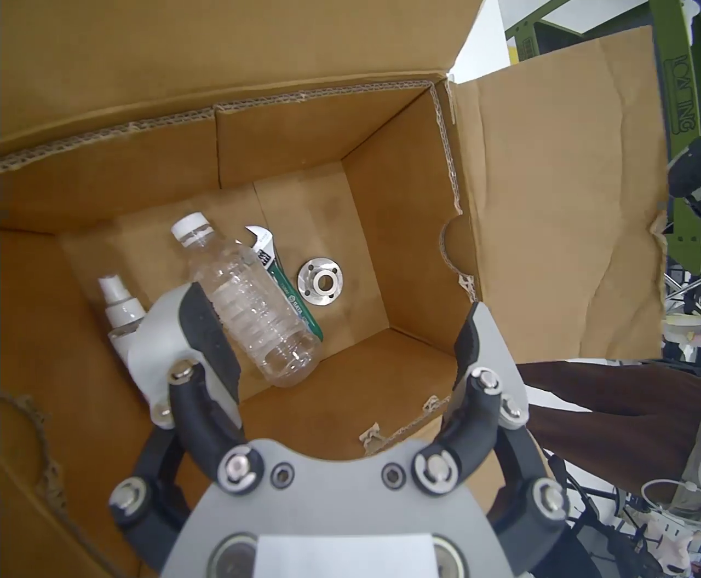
Q: ok so the surface at x=572, y=449 and the surface at x=302, y=287, which one is further away from the camera in this shot
Options: the surface at x=302, y=287 | the surface at x=572, y=449
A: the surface at x=572, y=449
Q: Find the distance between the open box at x=383, y=229 and the camera.
Options: 11.1 inches | 17.5 inches | 7.0 inches
A: 11.1 inches
Q: Compare the depth of the surface at x=219, y=404 and the surface at x=431, y=202; which is closer to the camera?
Options: the surface at x=219, y=404 | the surface at x=431, y=202
A: the surface at x=219, y=404
Q: Distance, the surface at x=585, y=537 to the surface at x=431, y=202?
Options: 127.7 inches | 75.1 inches
A: 75.1 inches
Q: Who's farther from the camera here, the surface at x=585, y=537 or the surface at x=609, y=261?
Options: the surface at x=585, y=537 | the surface at x=609, y=261
A: the surface at x=585, y=537
Q: Estimate how far from the lens the surface at x=200, y=147 is.
Options: 3.2 inches | 22.9 inches | 6.1 inches | 11.9 inches
A: 6.1 inches
